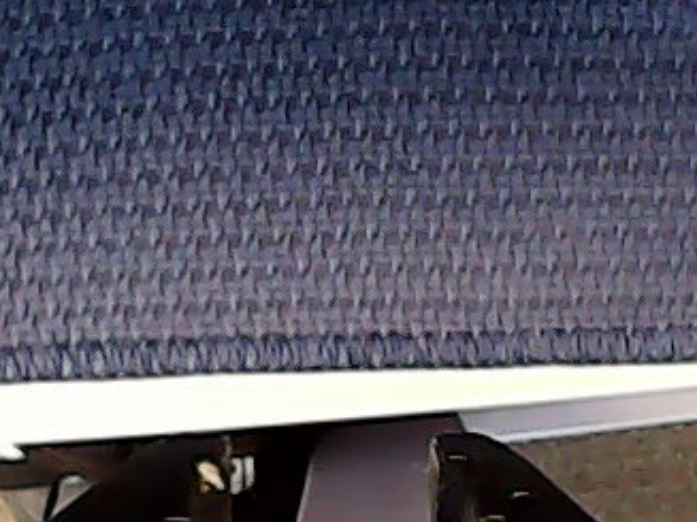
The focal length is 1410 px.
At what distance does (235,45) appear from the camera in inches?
9.95

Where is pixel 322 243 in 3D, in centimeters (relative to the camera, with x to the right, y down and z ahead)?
(-0.5, -0.3, 25.7)

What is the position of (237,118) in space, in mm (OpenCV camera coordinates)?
(-20, -26, 254)

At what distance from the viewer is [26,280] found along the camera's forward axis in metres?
0.257

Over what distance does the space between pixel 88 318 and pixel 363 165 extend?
0.058m

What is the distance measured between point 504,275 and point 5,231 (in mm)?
92

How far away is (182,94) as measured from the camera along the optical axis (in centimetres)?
25.3

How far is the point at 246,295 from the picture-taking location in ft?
0.847

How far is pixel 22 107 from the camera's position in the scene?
9.96 inches

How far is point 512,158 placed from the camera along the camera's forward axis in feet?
0.840

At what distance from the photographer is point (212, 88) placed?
9.98 inches

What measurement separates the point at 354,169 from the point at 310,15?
0.029 m

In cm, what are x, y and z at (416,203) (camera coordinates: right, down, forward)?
(1.2, -1.1, 25.7)

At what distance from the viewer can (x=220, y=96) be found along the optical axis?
0.254 m

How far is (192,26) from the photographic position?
25.2 centimetres

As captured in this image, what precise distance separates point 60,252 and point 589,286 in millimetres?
98

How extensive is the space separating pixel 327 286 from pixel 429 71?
0.143ft

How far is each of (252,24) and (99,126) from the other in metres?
0.034
